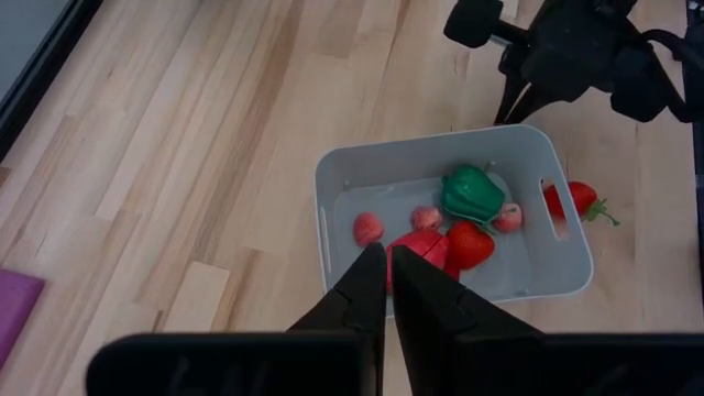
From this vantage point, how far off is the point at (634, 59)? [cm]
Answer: 26 centimeters
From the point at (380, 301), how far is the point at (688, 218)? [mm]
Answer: 425 millimeters
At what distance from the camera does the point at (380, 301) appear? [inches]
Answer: 3 inches
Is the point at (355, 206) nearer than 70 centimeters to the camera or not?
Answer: yes
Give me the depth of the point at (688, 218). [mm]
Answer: 346 millimeters
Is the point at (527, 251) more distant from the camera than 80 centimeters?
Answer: no
